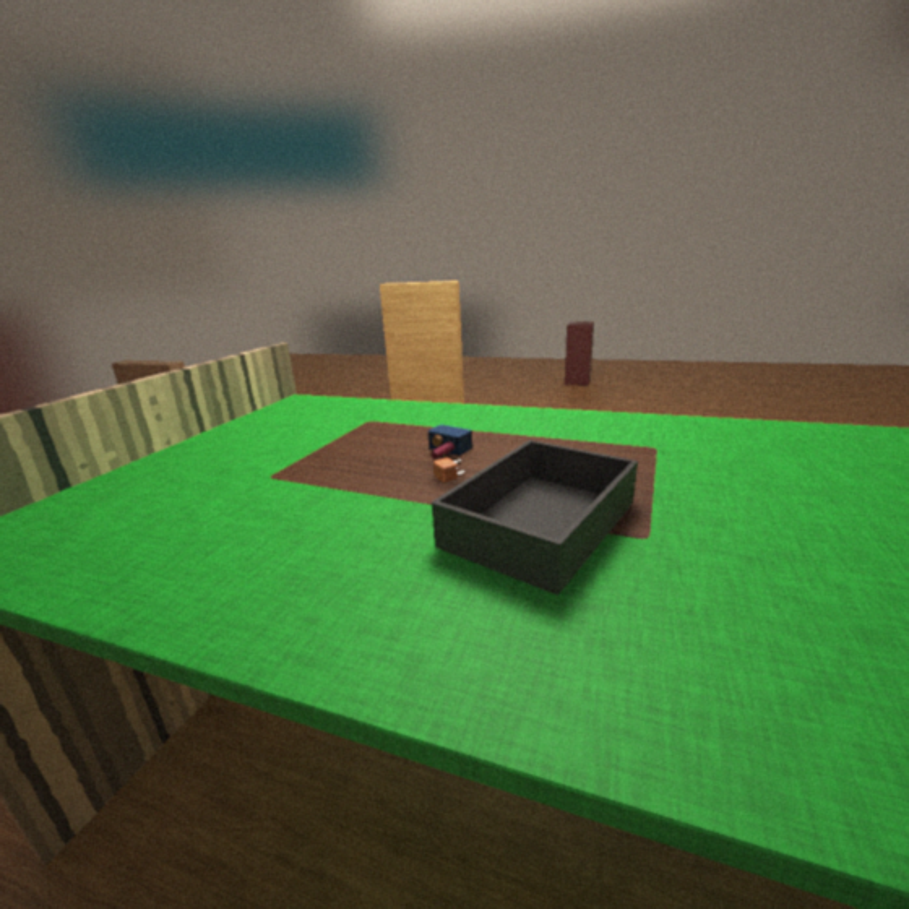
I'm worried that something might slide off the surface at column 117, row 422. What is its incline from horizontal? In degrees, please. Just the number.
90
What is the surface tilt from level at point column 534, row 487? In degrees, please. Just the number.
1
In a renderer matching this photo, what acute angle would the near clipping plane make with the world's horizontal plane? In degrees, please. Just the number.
68
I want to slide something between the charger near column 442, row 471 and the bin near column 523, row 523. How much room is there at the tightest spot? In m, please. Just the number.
0.100
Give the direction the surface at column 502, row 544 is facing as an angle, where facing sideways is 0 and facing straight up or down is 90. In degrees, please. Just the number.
0
